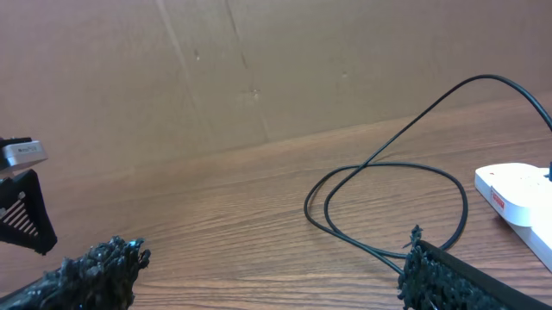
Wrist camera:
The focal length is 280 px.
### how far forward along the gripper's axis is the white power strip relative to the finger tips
179 mm

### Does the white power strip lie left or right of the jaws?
right

